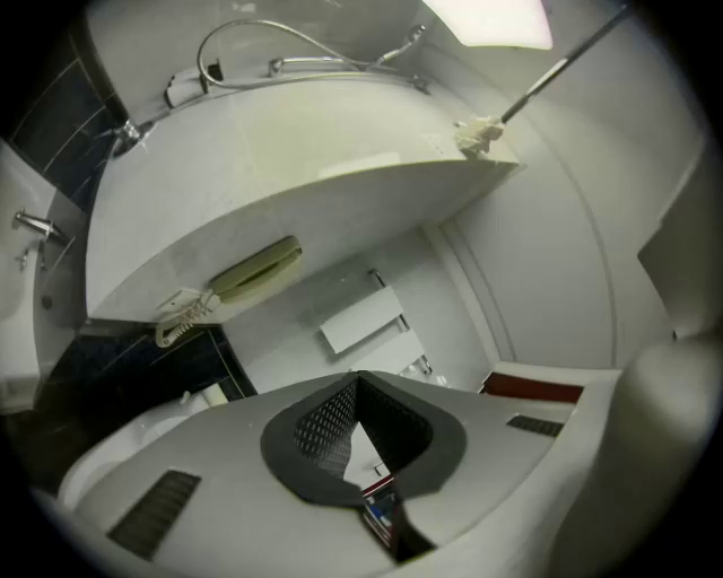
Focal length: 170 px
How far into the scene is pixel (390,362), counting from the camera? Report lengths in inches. 27.6
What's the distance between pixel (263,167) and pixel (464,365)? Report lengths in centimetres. 124.7
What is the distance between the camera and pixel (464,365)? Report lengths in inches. 35.0
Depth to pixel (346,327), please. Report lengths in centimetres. 67.7
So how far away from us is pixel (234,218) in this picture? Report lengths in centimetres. 20.7
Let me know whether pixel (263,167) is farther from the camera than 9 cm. Yes.
